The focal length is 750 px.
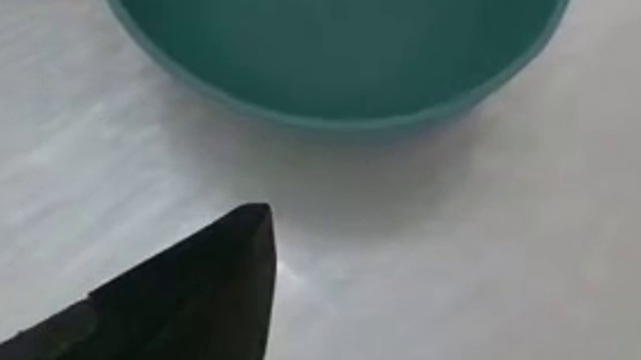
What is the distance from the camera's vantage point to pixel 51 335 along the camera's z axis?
7.2cm

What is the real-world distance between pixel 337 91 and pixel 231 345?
0.18 metres

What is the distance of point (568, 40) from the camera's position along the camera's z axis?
292mm

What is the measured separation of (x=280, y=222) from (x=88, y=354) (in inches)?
7.59

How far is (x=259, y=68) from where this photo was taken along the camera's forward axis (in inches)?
10.46

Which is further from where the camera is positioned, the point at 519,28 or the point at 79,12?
the point at 79,12

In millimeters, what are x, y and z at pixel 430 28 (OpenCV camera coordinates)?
(40, -55, 268)

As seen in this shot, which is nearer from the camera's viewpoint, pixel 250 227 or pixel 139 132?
pixel 250 227

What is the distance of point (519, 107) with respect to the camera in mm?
280

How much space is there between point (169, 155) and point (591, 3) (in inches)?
7.12

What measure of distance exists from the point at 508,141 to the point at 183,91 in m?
0.12

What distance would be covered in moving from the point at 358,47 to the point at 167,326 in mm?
208

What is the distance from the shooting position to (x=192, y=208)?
260 millimetres

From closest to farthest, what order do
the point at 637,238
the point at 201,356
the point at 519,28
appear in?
1. the point at 201,356
2. the point at 519,28
3. the point at 637,238

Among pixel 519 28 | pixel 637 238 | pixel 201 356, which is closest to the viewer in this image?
pixel 201 356

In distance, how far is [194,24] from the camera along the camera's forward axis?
0.856ft

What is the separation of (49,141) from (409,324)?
0.14m

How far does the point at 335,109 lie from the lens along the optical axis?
26.1cm

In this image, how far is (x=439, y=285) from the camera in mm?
256

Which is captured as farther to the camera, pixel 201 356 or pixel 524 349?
pixel 524 349

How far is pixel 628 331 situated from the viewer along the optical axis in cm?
25.4

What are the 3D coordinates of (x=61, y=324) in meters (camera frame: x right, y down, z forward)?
(-0.024, 0.013, 0.075)

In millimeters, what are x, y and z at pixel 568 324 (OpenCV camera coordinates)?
(85, 49, 254)
